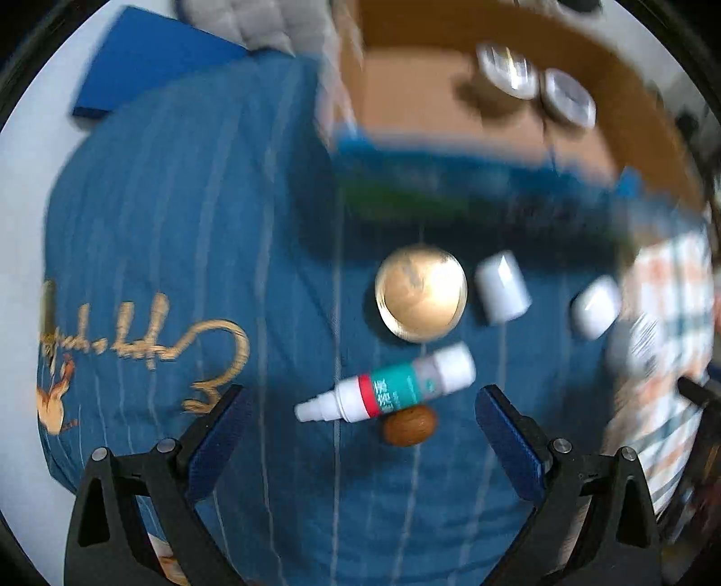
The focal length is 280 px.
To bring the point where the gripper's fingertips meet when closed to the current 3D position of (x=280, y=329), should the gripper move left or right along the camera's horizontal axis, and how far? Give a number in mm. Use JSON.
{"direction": "left", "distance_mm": 66}

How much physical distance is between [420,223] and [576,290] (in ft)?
0.50

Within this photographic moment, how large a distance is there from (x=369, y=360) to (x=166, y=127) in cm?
36.1

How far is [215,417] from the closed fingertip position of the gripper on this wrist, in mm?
73

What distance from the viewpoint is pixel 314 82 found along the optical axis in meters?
0.23

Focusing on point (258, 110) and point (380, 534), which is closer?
point (380, 534)

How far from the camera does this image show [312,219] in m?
0.21

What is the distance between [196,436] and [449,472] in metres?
0.20

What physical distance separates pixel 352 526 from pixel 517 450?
8.17 inches

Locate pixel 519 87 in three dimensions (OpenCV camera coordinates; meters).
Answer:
(0.139, -0.193, 0.163)

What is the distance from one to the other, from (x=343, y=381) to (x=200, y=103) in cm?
35.6

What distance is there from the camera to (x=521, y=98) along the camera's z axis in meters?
0.16

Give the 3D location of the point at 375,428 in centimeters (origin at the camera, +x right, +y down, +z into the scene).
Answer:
(0.8, 9.9, 19.8)

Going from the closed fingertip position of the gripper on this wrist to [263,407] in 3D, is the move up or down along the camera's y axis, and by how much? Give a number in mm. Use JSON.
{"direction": "down", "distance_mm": 52}

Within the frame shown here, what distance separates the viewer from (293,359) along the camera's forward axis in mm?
206

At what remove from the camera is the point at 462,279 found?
190 millimetres

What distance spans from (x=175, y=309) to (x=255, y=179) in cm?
14.2

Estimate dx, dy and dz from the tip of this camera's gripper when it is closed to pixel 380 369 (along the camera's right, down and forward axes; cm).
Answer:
(1.1, 1.6, 7.1)

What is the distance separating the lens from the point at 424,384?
17.8 cm

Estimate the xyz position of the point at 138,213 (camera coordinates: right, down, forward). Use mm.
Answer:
(-249, -96, 215)

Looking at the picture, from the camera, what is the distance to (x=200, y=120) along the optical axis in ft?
0.74

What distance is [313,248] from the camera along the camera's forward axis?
211mm

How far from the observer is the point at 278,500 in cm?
19.6
